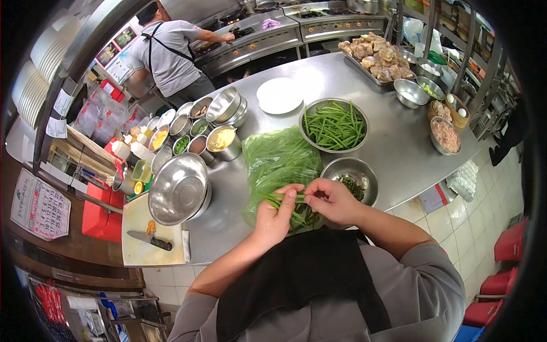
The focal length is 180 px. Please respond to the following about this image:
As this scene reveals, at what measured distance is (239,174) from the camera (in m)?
0.70

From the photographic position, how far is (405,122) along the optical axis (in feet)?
1.75

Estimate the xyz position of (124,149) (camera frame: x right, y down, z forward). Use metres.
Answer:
(-0.731, -0.134, 0.674)

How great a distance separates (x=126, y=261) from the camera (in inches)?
22.11

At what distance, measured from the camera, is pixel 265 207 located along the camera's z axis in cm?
32.8

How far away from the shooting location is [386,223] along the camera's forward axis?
0.28 metres

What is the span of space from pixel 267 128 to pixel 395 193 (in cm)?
53.1

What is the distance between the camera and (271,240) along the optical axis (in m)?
0.31

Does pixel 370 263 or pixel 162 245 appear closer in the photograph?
pixel 370 263

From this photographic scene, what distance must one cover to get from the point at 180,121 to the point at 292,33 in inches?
57.52

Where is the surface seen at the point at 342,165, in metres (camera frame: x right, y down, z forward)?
(0.226, -0.029, 0.494)

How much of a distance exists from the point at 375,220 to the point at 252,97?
0.73 m

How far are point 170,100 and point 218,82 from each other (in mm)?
876

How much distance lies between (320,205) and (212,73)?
182.7 centimetres

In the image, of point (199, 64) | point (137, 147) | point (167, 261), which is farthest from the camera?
point (199, 64)

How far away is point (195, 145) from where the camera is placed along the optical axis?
66.0cm

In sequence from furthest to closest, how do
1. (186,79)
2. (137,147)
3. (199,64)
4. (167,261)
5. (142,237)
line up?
1. (199,64)
2. (186,79)
3. (137,147)
4. (142,237)
5. (167,261)

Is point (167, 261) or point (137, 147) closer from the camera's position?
point (167, 261)

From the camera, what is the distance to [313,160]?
0.51 metres

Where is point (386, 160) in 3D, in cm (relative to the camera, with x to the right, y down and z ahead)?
(40.4, -4.8, 49.3)

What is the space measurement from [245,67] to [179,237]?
1856mm

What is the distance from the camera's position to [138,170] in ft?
2.65
